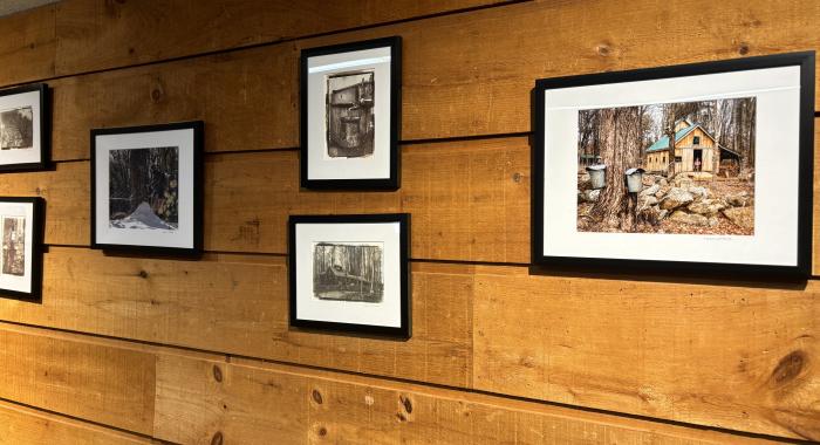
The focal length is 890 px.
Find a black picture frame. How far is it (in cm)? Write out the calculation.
Pixel: (685, 267)
Edges: (533, 190), (812, 155)
Apparent size = √((812 − 533)² + (190 − 155)²) = 281 px
Real size ≈ 59.5 cm
Distance from the camera = focal length × real size ÷ apparent size = 890 × 59.5 ÷ 281 = 188.5 cm
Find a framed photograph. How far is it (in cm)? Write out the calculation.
Pixel: (677, 168)
Edges: (534, 179), (811, 158)
Apparent size = √((811 − 534)² + (179 − 158)²) = 278 px
Real size ≈ 60.5 cm
Distance from the camera = focal length × real size ÷ apparent size = 890 × 60.5 ÷ 278 = 193.7 cm
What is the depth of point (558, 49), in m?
2.083
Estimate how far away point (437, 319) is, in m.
2.231
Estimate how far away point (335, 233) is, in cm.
236.6
